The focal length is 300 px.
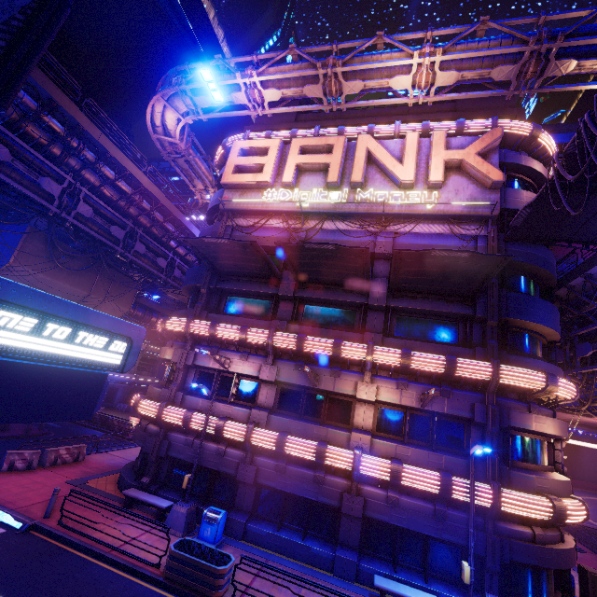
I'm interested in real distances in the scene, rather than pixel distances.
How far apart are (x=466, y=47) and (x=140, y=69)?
7064 centimetres

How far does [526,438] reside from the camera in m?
13.0

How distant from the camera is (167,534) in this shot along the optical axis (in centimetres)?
1065

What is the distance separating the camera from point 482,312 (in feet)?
46.0

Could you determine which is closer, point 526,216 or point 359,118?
point 526,216

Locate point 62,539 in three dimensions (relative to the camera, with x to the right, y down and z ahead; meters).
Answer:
(-8.71, 8.92, 11.04)

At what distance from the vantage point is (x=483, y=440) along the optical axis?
41.4 ft

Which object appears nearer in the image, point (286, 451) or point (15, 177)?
point (286, 451)

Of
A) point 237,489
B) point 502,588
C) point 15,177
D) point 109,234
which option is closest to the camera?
point 502,588

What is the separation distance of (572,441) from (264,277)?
76553 mm

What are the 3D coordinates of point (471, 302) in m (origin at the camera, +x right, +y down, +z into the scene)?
(8.22, 0.20, 14.17)

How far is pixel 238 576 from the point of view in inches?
425

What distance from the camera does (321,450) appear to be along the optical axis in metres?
13.0

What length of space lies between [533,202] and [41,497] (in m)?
24.7

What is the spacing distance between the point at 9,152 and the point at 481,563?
28537 millimetres

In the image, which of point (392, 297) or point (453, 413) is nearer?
point (453, 413)

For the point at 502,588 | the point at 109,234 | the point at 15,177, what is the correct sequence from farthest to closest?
the point at 109,234
the point at 15,177
the point at 502,588

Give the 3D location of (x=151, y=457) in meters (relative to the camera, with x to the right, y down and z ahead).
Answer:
(-7.53, 8.15, 15.30)

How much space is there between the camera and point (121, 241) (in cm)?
2236

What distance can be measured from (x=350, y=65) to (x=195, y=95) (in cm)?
1080

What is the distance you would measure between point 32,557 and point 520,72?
29.1m

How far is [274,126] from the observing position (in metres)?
23.7

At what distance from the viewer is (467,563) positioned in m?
10.6
